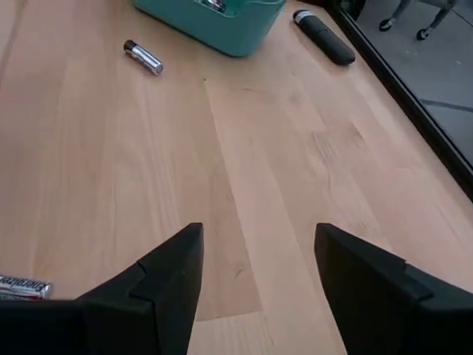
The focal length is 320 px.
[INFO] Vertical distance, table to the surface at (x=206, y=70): 0.0cm
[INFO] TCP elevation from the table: 12.0cm
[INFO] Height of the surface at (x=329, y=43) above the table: 1.5cm
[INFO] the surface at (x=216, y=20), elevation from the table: 3.9cm
